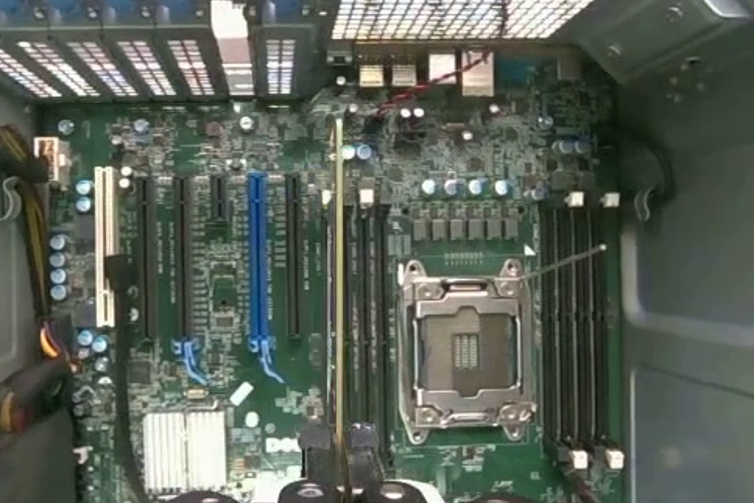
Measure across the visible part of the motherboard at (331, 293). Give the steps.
Real size ≈ 31.9 cm
Endpoints: (54, 303), (618, 284)
Apparent size = sqrt((618 - 54)^2 + (303 - 284)^2) = 564 px
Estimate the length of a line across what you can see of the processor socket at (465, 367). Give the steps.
Real size ≈ 8.2 cm
Endpoints: (463, 277), (467, 425)
Apparent size = sqrt((467 - 463)^2 + (425 - 277)^2) = 148 px
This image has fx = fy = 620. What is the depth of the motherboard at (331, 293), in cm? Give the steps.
Depth = focal length * real size / apparent size = 620 * 31.9 / 564 = 35.1 cm
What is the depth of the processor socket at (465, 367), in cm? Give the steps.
Depth = focal length * real size / apparent size = 620 * 8.2 / 148 = 34.4 cm
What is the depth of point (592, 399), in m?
0.35
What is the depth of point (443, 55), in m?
0.32
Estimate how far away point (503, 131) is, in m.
0.35
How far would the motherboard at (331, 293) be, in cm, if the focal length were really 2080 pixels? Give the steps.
Depth = focal length * real size / apparent size = 2080 * 31.9 / 564 = 117.6 cm
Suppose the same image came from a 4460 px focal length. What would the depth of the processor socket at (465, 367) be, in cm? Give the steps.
Depth = focal length * real size / apparent size = 4460 * 8.2 / 148 = 247.1 cm
